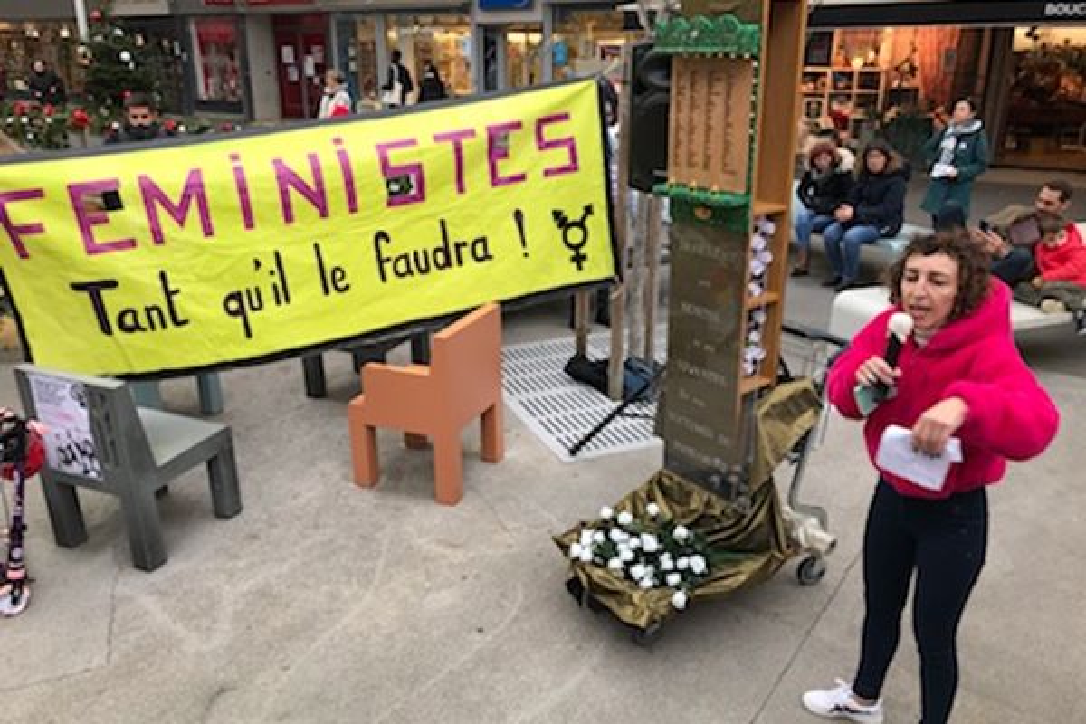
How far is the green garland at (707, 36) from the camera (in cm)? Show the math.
Edge pixels: (655, 33), (761, 36)
Real size ~ 36.0 cm
Size in pixels = sqrt((761 - 655)**2 + (36 - 33)**2) = 106 px
Focal length ~ 900 px
Depth = focal length * real size / size in pixels = 900 * 36.0 / 106 = 305.7 cm
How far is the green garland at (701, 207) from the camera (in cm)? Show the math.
Edge pixels: (653, 191), (749, 201)
Real size ~ 35.0 cm
Size in pixels = sqrt((749 - 653)**2 + (201 - 191)**2) = 97 px
Depth = focal length * real size / size in pixels = 900 * 35.0 / 97 = 324.7 cm
